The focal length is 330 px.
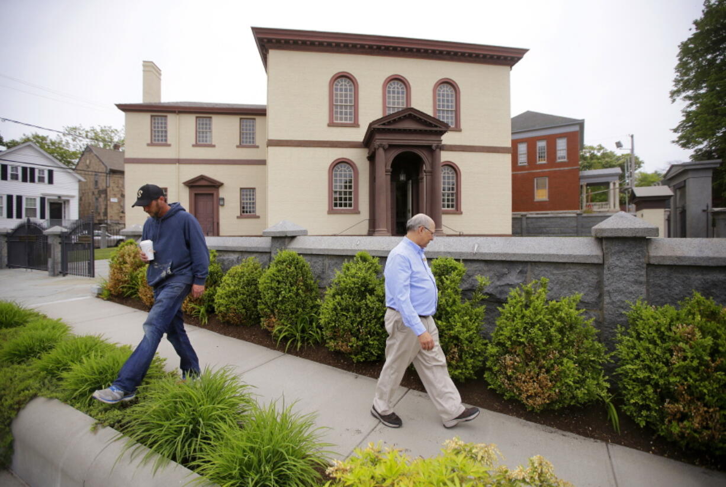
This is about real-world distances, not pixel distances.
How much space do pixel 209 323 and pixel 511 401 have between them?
5.05 metres

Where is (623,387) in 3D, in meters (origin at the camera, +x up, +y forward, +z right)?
(-1.38, 3.12, 2.49)

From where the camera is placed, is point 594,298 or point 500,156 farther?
point 500,156

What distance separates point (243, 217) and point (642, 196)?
1892 cm

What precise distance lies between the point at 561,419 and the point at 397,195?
15.5 meters

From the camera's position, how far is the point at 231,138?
20.6m

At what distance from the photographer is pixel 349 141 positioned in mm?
16688

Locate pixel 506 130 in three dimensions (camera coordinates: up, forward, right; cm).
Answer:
(612, 1772, 776)

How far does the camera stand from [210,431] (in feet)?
8.09

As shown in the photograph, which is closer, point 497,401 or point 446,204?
point 497,401

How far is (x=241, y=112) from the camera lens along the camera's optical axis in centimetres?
2044

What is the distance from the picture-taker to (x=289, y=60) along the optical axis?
52.3 ft

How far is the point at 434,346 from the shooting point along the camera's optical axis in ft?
9.57

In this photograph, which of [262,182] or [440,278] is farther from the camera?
[262,182]

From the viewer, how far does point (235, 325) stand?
18.7ft

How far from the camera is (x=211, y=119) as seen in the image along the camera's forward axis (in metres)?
20.5

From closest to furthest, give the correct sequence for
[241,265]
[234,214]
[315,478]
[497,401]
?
[315,478] → [497,401] → [241,265] → [234,214]

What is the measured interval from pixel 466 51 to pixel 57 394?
19.7 meters

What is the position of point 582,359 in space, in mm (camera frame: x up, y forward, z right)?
(-1120, 3143, 2112)

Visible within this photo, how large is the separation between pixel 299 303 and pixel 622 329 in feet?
12.6

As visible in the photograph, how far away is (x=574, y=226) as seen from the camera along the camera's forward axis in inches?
845

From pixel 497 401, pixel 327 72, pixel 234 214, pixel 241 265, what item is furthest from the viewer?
pixel 234 214

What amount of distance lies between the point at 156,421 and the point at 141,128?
22.8 m
